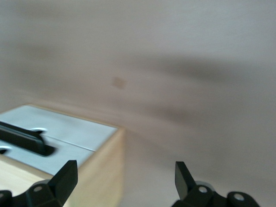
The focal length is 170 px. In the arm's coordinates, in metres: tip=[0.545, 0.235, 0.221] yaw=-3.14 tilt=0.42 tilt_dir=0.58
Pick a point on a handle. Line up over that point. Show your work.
Handle: at (23, 139)
Where the gripper would land: (168, 99)
Gap right in the picture: about -0.246 m
Gap up in the picture: about -0.058 m
Picture right, in the arm's axes = (cos(yaw), sin(yaw)) = (cos(-3.14), sin(-3.14)) = (-1.000, -0.002)
Picture up, in the arm's axes = (-sin(yaw), cos(yaw)) = (0.002, -1.000)
Move = gap right * picture right + gap up * picture up = -0.246 * (-1.000, -0.002) + (-0.058) * (0.002, -1.000) = (0.246, 0.058) m
New position = tip + move = (0.545, 0.235) + (0.246, 0.058) = (0.791, 0.293) m
Distance to move = sqrt(0.246^2 + 0.058^2) = 0.253 m
Lined up before the move (within 0.02 m)? 0.253 >= 0.02, so no
